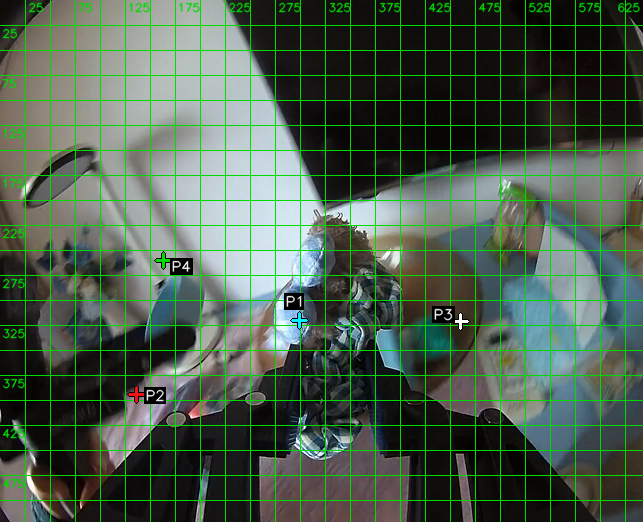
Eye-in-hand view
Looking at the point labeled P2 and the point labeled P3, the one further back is the point labeled P2.
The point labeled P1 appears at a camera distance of 9 cm.
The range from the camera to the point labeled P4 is 52 cm.
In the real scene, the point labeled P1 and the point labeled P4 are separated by 55 cm, point to point.
